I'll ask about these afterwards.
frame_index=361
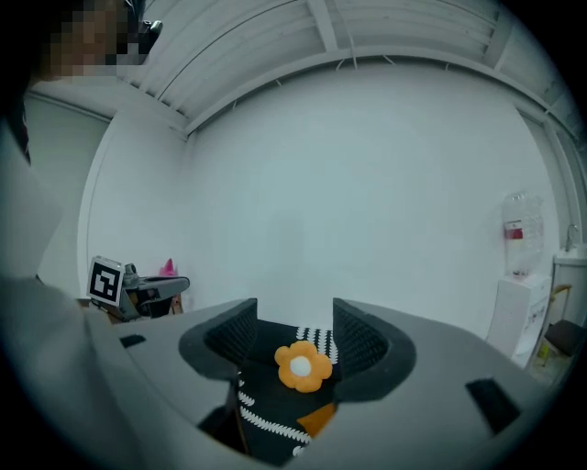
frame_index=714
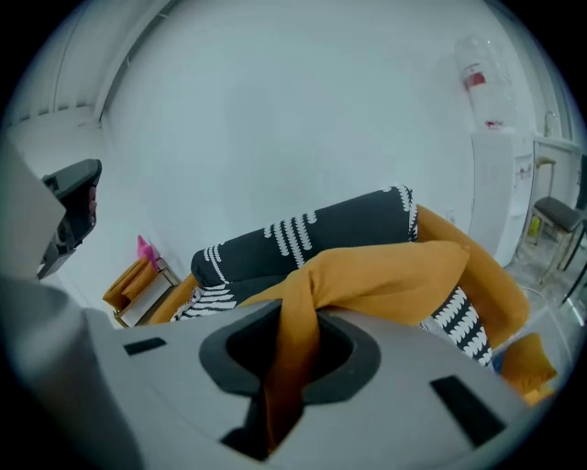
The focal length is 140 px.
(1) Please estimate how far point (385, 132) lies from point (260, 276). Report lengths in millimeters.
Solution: Approximately 1015 mm.
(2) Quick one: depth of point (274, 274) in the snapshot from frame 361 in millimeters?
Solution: Point (274, 274) in the snapshot from frame 361 sits about 841 mm away.
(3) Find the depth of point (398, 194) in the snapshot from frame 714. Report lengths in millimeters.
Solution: Approximately 527 mm.
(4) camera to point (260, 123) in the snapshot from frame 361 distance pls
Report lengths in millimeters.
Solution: The depth is 1002 mm.
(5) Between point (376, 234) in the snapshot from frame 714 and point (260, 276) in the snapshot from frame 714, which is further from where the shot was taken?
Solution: I think point (260, 276) in the snapshot from frame 714.
